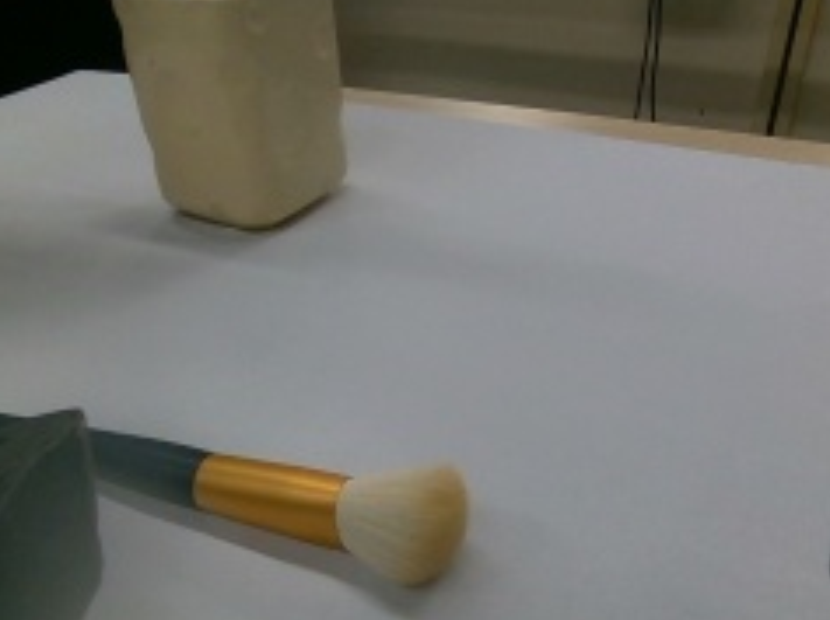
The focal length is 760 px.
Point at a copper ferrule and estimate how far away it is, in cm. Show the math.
Pixel: (267, 495)
Endpoints: (265, 527), (277, 465)
Span in the image = sqrt((277 - 265)^2 + (527 - 465)^2) = 63 px
Real span ≈ 1.7 cm
Distance = focal length * real span / span in the image = 760 * 1.7 / 63 = 20.5 cm
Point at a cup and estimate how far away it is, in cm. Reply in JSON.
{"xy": [229, 43], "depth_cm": 31.9}
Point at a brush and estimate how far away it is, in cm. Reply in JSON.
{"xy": [386, 516], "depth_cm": 18.5}
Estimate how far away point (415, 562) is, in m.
0.186
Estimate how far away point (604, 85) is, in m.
1.462
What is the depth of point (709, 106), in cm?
139.3
